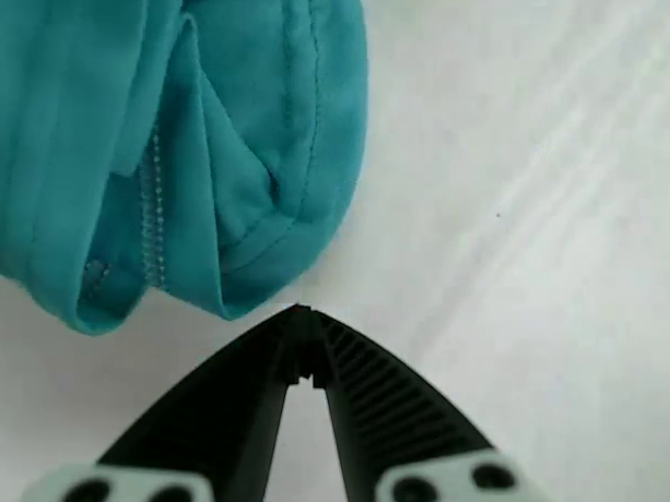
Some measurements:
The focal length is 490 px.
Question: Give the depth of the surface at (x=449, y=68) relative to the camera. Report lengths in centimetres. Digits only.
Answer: 11.4

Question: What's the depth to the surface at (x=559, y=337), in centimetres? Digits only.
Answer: 13.1

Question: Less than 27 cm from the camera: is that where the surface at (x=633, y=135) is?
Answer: yes

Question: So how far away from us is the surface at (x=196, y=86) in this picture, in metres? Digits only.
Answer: 0.107

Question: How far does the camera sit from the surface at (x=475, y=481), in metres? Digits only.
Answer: 0.075

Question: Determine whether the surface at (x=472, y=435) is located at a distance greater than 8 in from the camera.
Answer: no

